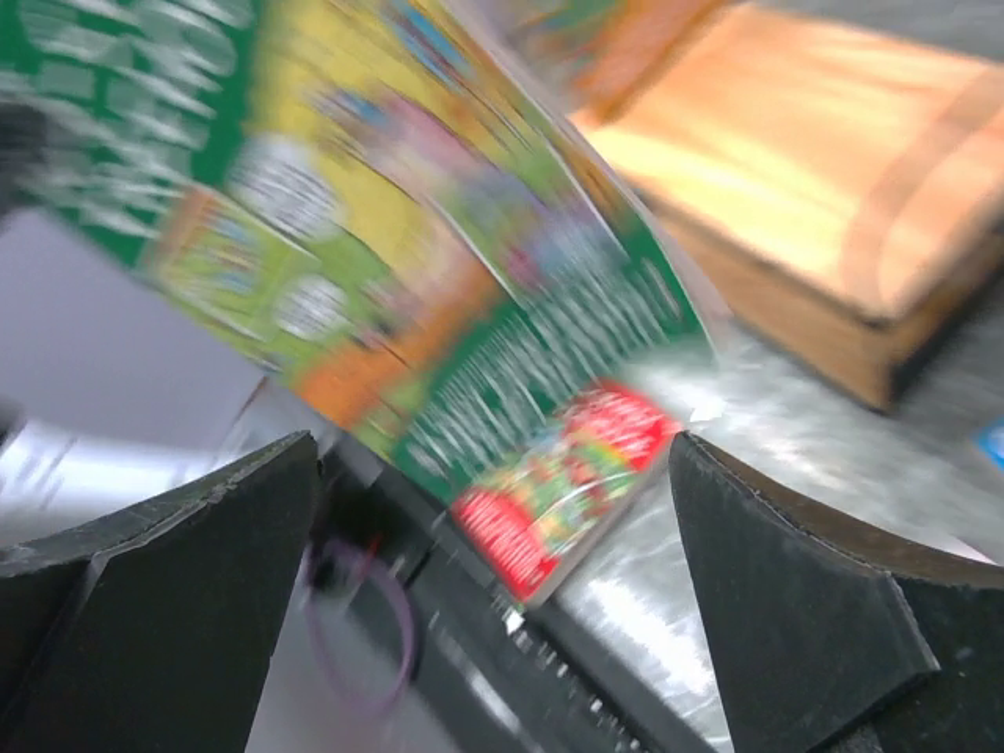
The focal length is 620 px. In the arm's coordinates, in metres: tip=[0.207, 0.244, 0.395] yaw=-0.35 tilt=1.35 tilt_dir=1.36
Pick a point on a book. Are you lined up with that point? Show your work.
Book: pixel (336, 179)
Spot straight below the gripper: (787, 588)
Error right in the image ≈ -0.035 m
Error up in the image ≈ 0.078 m
Image right, in the arm's axes = (cos(yaw), sin(yaw)) = (cos(-0.35), sin(-0.35)) = (0.939, -0.343)
Image up, in the arm's axes = (-sin(yaw), cos(yaw)) = (0.343, 0.939)
Move = error right × image right + error up × image up = -0.035 × (0.939, -0.343) + 0.078 × (0.343, 0.939) = (-0.006, 0.085) m
Goal = tip + move = (0.207, 0.244) + (-0.006, 0.085) = (0.201, 0.329) m
Distance to move = √((-0.006)² + 0.085²) = 0.085 m
Lined up (within 0.02 m)? 0.085 ≥ 0.02, so no
